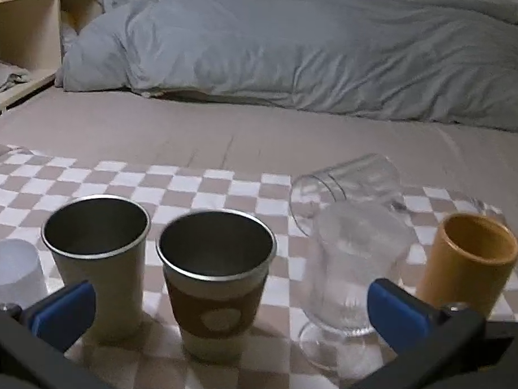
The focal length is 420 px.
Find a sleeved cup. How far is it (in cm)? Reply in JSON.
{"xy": [216, 284], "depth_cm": 26.8}
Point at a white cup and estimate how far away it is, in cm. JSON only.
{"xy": [10, 272], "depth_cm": 35.6}
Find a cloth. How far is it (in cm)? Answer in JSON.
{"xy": [170, 182], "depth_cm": 57.9}
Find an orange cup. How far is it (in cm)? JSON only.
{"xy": [472, 264], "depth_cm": 25.8}
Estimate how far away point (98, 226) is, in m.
0.343
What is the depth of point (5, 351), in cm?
6.6
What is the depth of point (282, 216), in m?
0.517
